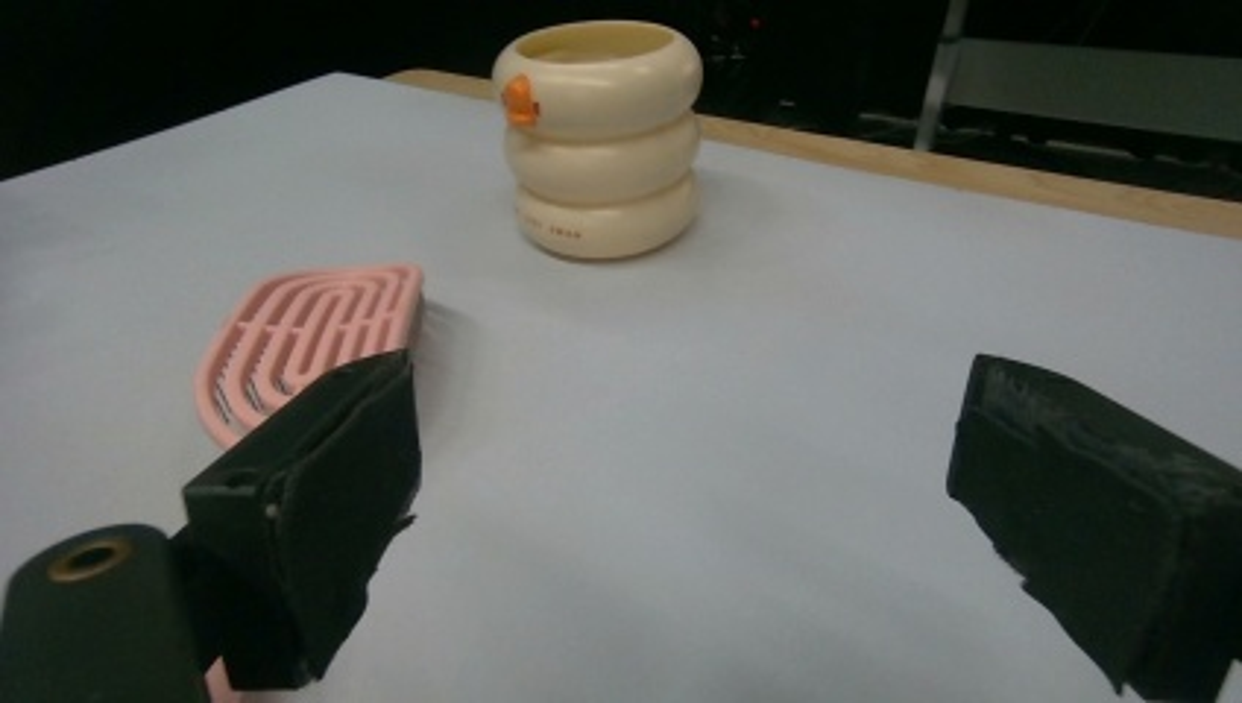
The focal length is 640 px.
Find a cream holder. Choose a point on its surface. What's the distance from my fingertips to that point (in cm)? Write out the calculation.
Where the fingertips would meet: pixel (670, 387), depth ≈ 11.2 cm
Cream holder: pixel (596, 80), depth ≈ 27.9 cm
Ahead = object depth - fingertip depth = 27.9 - 11.2 = 16.7 cm
Right of the fingertips ≈ -1.9 cm
Down from the fingertips ≈ -12.5 cm
Straight-line distance = √(ahead² + right² + down²) = √(16.7² + (-1.9)² + (-12.5)²) = 20.9 cm
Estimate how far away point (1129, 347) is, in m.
0.262
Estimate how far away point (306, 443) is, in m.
0.067
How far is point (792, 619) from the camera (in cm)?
18.2
